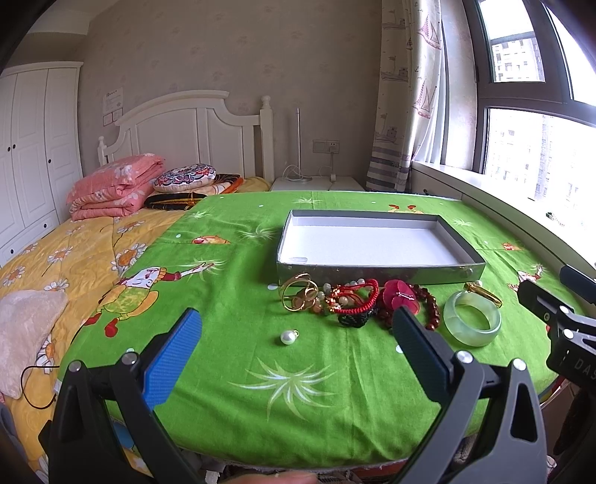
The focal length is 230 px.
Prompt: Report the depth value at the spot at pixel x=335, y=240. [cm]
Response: That's 36.6 centimetres.

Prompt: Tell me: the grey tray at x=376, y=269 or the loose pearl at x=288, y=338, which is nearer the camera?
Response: That would be the loose pearl.

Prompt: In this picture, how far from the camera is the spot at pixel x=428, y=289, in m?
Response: 0.258 metres.

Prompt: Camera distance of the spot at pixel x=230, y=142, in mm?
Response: Depth: 1383 millimetres.

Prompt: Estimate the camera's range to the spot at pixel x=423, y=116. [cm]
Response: Depth: 81.9 centimetres.

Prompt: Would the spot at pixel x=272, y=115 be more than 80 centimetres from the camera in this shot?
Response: Yes.

